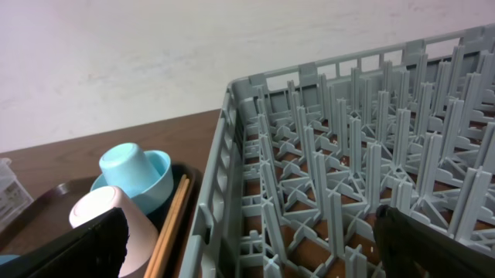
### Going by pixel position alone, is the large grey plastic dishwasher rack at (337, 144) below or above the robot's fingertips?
Above

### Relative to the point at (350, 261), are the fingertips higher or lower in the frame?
Higher

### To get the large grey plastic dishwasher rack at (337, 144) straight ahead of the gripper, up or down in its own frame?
Down

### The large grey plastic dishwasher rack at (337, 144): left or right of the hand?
Right

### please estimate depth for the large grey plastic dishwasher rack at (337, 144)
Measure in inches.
Roughly 15.0 inches

